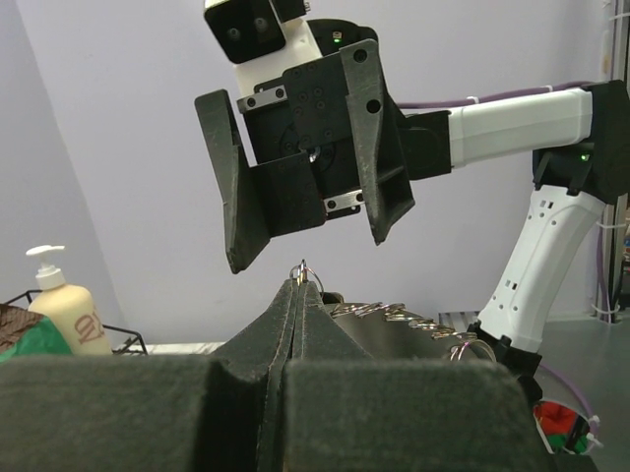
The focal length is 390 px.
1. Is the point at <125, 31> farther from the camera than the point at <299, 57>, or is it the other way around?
the point at <125, 31>
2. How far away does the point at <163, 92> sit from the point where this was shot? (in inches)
29.6 in
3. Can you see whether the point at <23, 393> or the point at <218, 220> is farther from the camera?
the point at <218, 220>
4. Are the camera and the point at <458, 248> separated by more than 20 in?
yes
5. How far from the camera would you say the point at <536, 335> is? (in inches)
17.7 in
